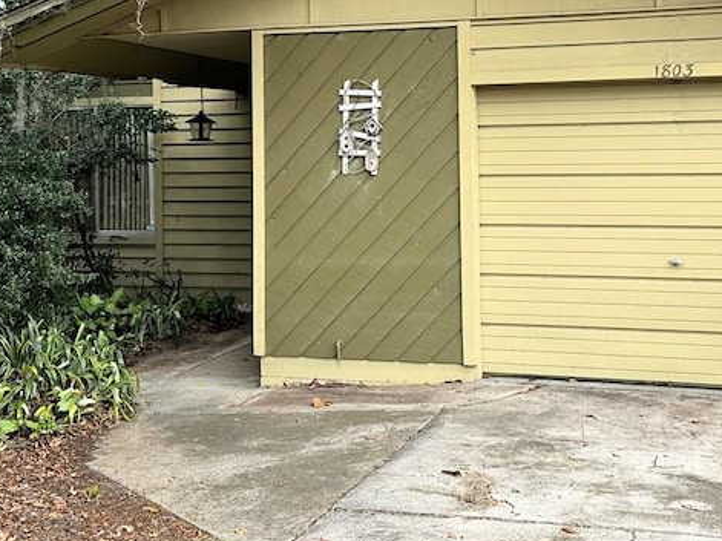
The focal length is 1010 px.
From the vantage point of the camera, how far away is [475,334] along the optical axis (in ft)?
21.3

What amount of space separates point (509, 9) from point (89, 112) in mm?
4730

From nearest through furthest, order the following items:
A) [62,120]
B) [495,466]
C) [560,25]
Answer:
[495,466], [560,25], [62,120]

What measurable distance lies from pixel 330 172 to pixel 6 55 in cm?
250

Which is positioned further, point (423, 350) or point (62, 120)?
point (62, 120)

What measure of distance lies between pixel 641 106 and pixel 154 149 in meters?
5.76

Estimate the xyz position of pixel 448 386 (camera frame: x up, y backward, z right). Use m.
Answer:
(-0.73, -6.48, 0.56)

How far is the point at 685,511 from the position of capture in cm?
416

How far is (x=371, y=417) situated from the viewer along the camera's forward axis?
5774mm

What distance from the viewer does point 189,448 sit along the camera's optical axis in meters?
5.35

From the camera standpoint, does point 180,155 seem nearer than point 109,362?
No

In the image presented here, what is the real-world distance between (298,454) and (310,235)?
1.93 m

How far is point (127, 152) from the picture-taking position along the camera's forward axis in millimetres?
9519

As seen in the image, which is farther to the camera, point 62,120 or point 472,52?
point 62,120

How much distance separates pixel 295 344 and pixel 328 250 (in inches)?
26.5

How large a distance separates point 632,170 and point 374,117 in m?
1.67

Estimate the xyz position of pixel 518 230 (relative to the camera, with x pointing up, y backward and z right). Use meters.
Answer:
(0.26, -6.51, 1.02)

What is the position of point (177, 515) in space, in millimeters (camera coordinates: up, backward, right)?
(-1014, -4308, -766)

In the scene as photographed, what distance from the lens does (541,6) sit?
611 centimetres

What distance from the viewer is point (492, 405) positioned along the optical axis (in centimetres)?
597

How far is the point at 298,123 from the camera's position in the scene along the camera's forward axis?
6.63 metres

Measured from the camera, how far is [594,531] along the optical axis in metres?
3.96

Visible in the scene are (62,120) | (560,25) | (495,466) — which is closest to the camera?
(495,466)
